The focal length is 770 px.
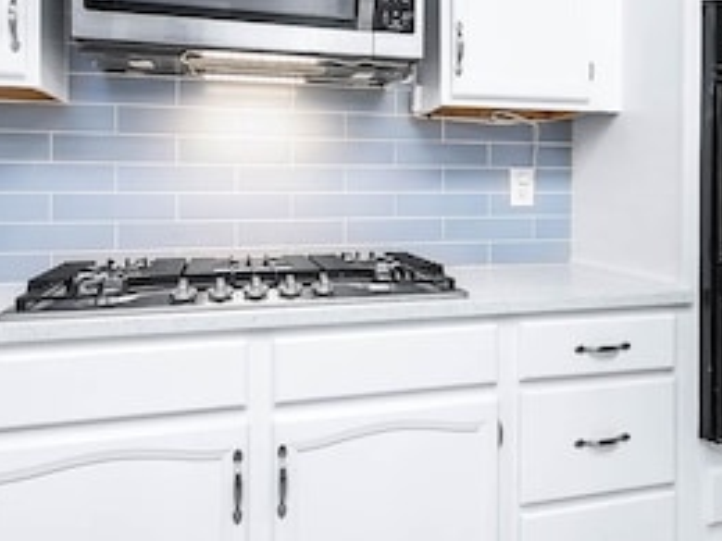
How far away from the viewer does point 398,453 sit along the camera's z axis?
1782 mm

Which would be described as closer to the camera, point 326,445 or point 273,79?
point 326,445

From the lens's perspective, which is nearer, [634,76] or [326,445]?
[326,445]

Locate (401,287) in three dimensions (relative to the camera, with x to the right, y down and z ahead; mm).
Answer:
(107, 34, 1853)

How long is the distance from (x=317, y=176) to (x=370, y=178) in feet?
0.53

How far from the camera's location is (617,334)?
74.3 inches

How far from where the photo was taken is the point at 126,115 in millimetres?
2182

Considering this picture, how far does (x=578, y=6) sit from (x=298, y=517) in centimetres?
154

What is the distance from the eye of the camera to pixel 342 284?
6.03ft

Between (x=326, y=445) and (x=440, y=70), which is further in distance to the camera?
(x=440, y=70)

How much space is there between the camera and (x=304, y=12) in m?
1.84

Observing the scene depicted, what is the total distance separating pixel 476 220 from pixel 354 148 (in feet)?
1.52

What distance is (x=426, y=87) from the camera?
220cm

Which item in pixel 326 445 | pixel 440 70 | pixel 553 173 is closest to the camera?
pixel 326 445

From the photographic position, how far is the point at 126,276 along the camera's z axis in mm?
1922

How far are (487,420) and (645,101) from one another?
3.29 feet

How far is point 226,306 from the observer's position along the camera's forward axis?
1.69 meters

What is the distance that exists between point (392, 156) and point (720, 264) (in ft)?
3.33

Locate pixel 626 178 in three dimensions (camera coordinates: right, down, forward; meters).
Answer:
(0.80, -0.28, 2.19)

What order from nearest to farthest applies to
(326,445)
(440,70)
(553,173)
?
(326,445)
(440,70)
(553,173)

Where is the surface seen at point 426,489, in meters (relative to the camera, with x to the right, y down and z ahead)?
(0.16, 0.50, 1.80)

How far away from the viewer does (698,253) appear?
1.91 m

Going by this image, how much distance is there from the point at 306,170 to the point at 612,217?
938mm
